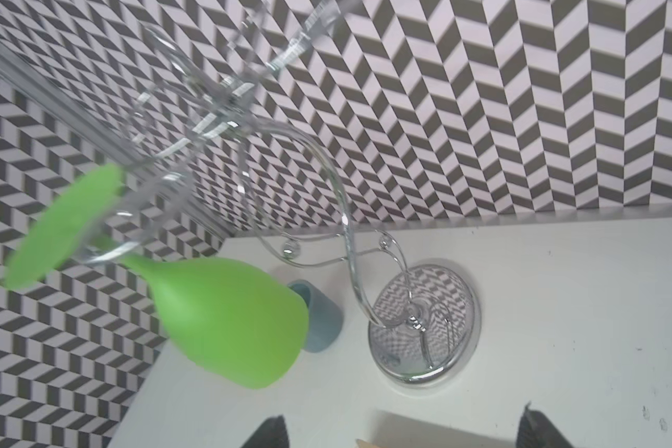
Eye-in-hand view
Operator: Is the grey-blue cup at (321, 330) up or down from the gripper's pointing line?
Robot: Shift down.
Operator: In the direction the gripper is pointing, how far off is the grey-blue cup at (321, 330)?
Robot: 0.297 m more.
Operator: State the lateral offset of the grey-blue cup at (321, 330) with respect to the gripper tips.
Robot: My estimate is 0.071 m to the left.
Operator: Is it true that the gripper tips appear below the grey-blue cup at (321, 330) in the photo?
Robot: Yes.
